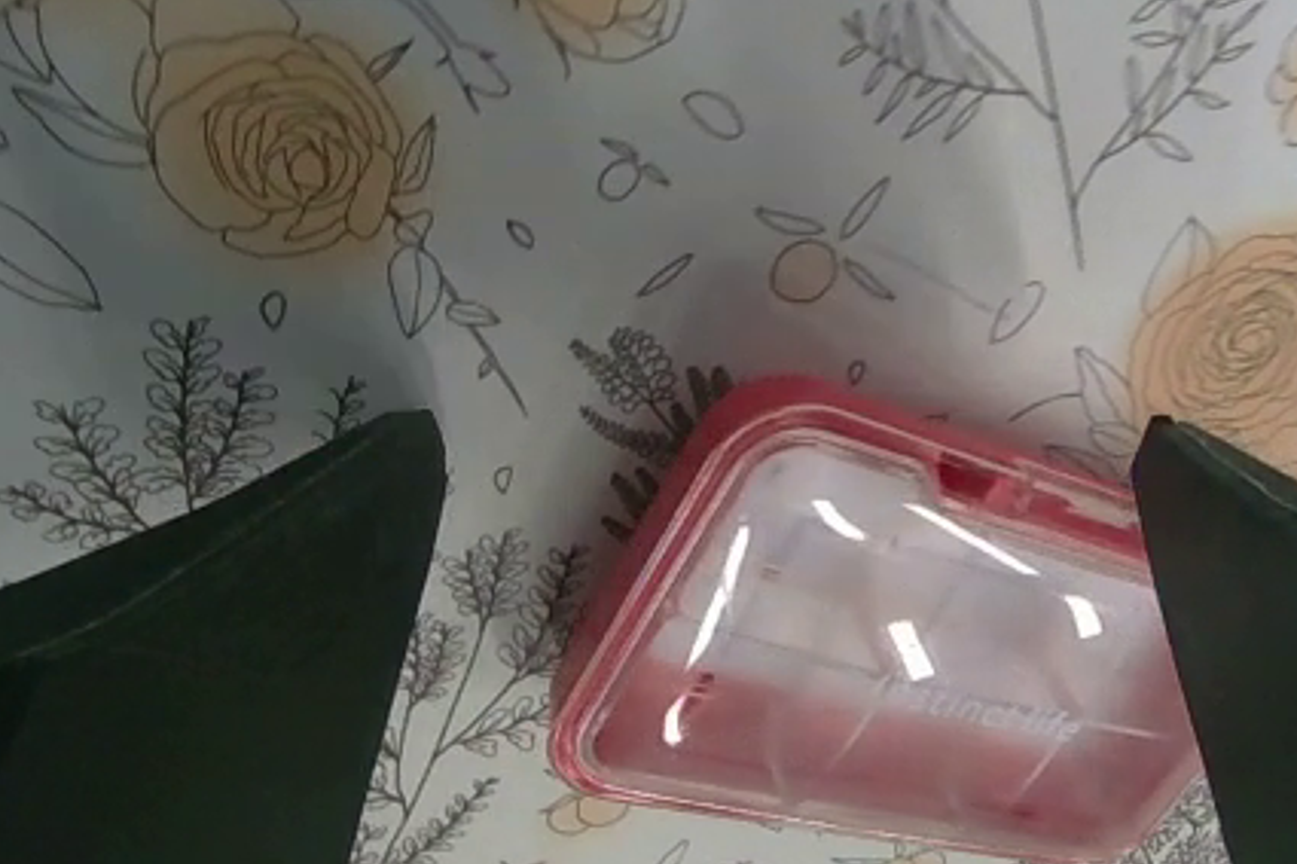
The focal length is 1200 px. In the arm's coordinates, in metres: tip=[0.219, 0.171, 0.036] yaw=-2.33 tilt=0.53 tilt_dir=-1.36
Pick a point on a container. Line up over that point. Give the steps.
Container: pixel (874, 624)
Going straight down, the gripper lands at: (776, 424)
Error right in the picture ~ 0.021 m
Error up in the picture ~ -0.049 m
Picture right, in the arm's axes = (cos(yaw), sin(yaw)) = (cos(-2.33), sin(-2.33)) = (-0.688, -0.725)
Picture up, in the arm's axes = (-sin(yaw), cos(yaw)) = (0.725, -0.688)
Move = error right * picture right + error up * picture up = 0.021 * (-0.688, -0.725) + (-0.049) * (0.725, -0.688) = (-0.050, 0.018) m
Target = tip + move = (0.219, 0.171) + (-0.050, 0.018) = (0.169, 0.189) m
Distance to move = sqrt((-0.050)**2 + 0.018**2) = 0.053 m
Already lined up (within 0.02 m)? 0.053 >= 0.02, so no
